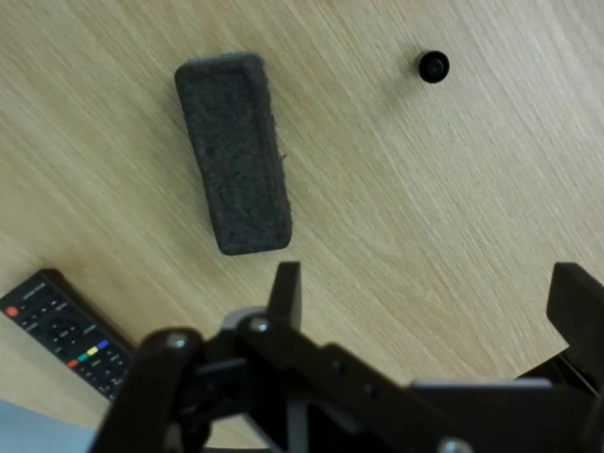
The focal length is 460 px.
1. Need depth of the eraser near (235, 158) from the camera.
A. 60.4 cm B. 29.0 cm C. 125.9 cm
B. 29.0 cm
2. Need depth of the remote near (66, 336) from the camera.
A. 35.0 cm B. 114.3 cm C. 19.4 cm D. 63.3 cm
A. 35.0 cm
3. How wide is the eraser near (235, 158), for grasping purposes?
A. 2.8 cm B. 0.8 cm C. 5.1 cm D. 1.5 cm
C. 5.1 cm
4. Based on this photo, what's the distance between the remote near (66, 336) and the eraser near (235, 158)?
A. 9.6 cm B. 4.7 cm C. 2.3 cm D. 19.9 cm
D. 19.9 cm
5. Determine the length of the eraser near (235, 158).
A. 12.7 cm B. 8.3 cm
A. 12.7 cm
